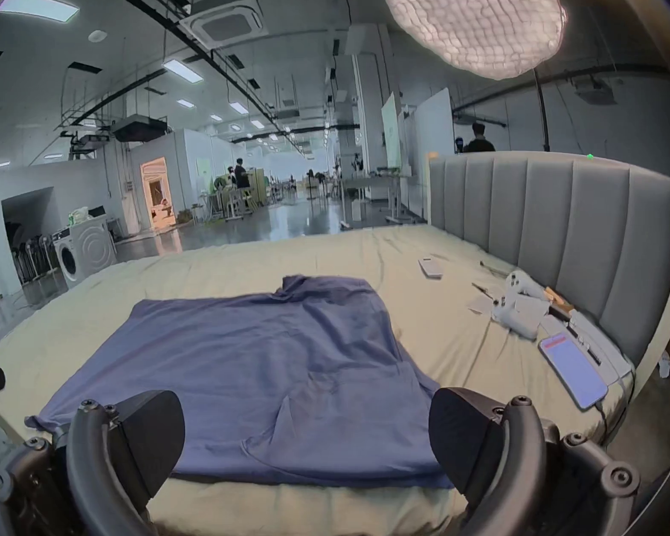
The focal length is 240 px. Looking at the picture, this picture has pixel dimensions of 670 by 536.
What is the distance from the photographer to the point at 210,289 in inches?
25.09

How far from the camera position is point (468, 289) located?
0.544 metres

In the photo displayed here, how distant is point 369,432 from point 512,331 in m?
0.350

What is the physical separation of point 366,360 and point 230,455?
0.231m

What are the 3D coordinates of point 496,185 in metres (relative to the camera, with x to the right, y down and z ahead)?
(0.530, -0.269, 0.653)

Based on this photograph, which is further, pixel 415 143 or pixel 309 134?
pixel 309 134

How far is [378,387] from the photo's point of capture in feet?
0.945

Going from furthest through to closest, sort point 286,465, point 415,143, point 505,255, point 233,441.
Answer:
point 415,143 → point 505,255 → point 233,441 → point 286,465

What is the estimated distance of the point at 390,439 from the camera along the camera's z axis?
0.678 feet

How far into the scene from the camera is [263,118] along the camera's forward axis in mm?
6683

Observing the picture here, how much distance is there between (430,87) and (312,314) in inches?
341.06

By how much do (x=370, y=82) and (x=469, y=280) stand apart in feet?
21.487

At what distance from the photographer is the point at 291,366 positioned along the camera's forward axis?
0.352 meters

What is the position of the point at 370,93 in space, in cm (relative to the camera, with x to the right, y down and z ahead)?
(101.7, -443.0, 514.1)

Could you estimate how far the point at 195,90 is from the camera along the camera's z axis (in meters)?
5.319

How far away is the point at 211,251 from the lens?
1.049 metres

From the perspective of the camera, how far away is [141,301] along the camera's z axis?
53.8cm

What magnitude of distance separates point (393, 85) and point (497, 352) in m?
6.950

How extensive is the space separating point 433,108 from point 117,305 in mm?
3525

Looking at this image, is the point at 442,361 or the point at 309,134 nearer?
the point at 442,361

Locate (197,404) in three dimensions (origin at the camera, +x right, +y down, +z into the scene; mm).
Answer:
(-192, 194, 269)

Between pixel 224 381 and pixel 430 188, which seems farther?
pixel 430 188

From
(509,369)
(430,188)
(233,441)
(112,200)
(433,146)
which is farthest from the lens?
(112,200)
